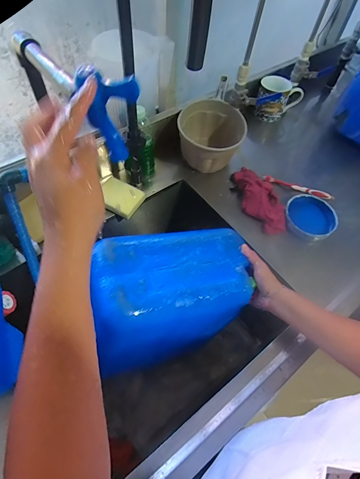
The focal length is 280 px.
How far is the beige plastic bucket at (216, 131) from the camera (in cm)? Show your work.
Edges: (212, 98), (212, 173)
True size ≈ 19.5 cm
Size in pixels = 173 − 98 = 75 px
Distance from the camera = focal length × true size / size in pixels = 280 × 19.5 / 75 = 72.8 cm
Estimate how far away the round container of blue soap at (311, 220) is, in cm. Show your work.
Edges: (285, 217), (338, 217)
True size ≈ 12.6 cm
Size in pixels = 338 − 285 = 53 px
Distance from the camera = focal length × true size / size in pixels = 280 × 12.6 / 53 = 66.6 cm
